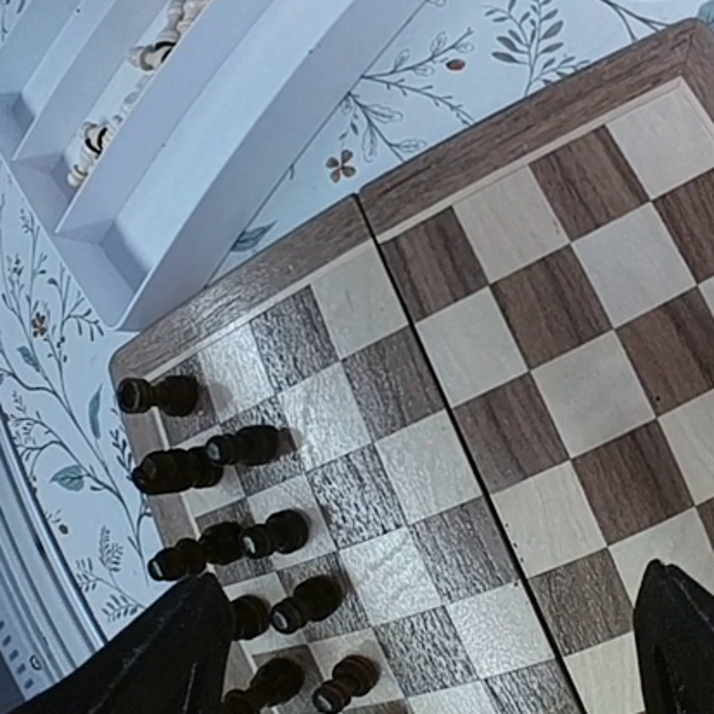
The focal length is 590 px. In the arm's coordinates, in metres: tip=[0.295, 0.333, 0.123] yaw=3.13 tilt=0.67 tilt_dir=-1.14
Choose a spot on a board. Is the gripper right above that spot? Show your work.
Board: at (554, 365)
Spot straight below the gripper: (520, 512)
Gap right in the picture ≈ 0.011 m
Gap up in the picture ≈ 0.046 m
Picture right, in the arm's axes = (cos(yaw), sin(yaw)) = (cos(3.13), sin(3.13)) = (-1.000, 0.012)
Picture up, in the arm's axes = (-sin(yaw), cos(yaw)) = (-0.012, -1.000)
Move = gap right * picture right + gap up * picture up = 0.011 * (-1.000, 0.012) + 0.046 * (-0.012, -1.000) = (-0.012, -0.046) m
Goal = tip + move = (0.295, 0.333) + (-0.012, -0.046) = (0.283, 0.287) m
Distance to move = sqrt((-0.012)^2 + (-0.046)^2) = 0.048 m
Lined up (within 0.02 m)? 0.048 >= 0.02, so no
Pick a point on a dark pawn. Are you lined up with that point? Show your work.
Dark pawn: at (286, 533)
Spot straight below the gripper: (520, 512)
Gap right in the picture ≈ -0.082 m
Gap up in the picture ≈ -0.010 m
Picture right, in the arm's axes = (cos(yaw), sin(yaw)) = (cos(3.13), sin(3.13)) = (-1.000, 0.012)
Picture up, in the arm's axes = (-sin(yaw), cos(yaw)) = (-0.012, -1.000)
Move = gap right * picture right + gap up * picture up = -0.082 * (-1.000, 0.012) + (-0.010) * (-0.012, -1.000) = (0.082, 0.009) m
Goal = tip + move = (0.295, 0.333) + (0.082, 0.009) = (0.377, 0.342) m
Distance to move = sqrt(0.082^2 + 0.009^2) = 0.082 m
Lined up (within 0.02 m)? 0.082 >= 0.02, so no
